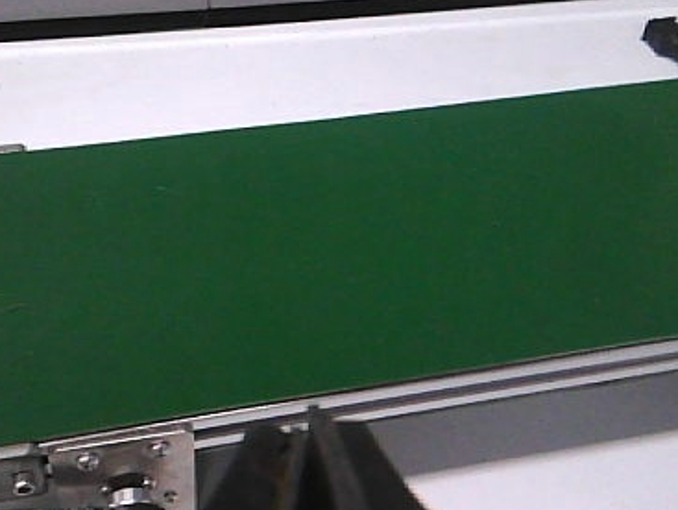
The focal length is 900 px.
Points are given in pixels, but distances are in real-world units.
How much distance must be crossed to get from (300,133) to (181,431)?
0.529 ft

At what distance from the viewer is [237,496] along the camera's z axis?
0.10m

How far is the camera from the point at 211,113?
52.6cm

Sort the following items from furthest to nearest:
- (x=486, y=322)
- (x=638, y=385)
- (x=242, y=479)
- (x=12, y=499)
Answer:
(x=638, y=385), (x=486, y=322), (x=12, y=499), (x=242, y=479)

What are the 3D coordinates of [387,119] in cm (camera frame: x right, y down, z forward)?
(2.2, -6.3, 42.7)

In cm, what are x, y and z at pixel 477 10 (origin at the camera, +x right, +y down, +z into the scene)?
(9.2, -16.4, 61.7)

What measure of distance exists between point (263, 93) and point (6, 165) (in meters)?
0.19

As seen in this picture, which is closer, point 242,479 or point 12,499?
point 242,479

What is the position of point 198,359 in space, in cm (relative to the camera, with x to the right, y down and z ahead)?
(-5.1, 3.8, 32.7)

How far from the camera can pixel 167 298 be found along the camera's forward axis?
345mm

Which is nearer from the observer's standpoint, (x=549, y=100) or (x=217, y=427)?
(x=217, y=427)

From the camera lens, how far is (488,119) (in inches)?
17.01

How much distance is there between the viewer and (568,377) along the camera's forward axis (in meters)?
0.35

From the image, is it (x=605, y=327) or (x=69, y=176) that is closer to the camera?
(x=605, y=327)

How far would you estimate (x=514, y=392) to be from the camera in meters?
0.34

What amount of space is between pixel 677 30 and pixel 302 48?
9.39 inches

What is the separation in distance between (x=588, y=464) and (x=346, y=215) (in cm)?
14.8

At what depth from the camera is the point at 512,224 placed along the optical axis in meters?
0.39

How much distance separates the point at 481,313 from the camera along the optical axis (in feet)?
1.15

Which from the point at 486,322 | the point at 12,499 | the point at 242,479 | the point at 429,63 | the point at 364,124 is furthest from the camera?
the point at 429,63

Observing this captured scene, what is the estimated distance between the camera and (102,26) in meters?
0.57

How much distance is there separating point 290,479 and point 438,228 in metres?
0.29
